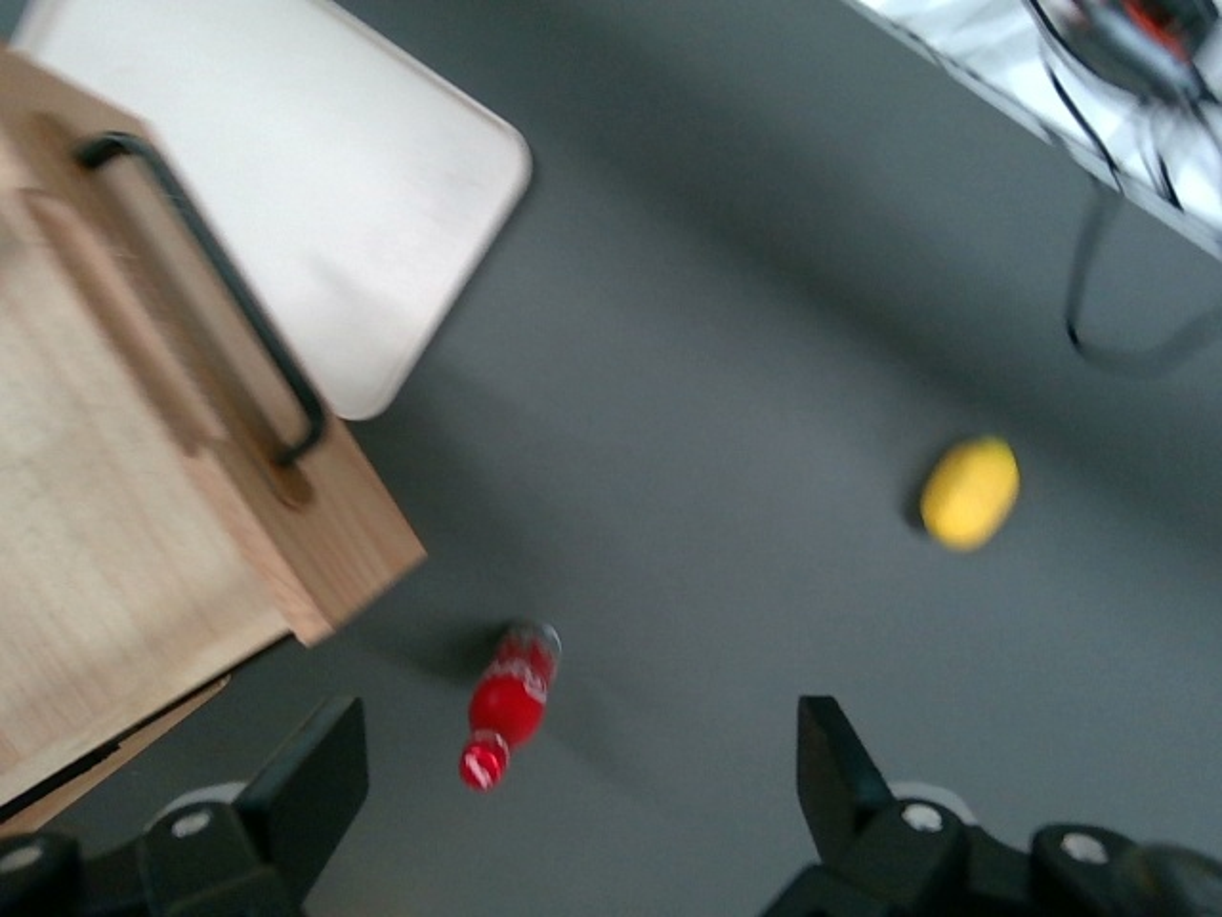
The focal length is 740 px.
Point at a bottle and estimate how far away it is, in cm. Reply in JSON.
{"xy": [506, 703], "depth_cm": 50.5}
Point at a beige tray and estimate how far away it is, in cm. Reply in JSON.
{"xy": [323, 172], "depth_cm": 57.7}
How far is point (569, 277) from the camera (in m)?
0.585
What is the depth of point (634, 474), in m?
0.607
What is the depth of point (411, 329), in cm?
59.4
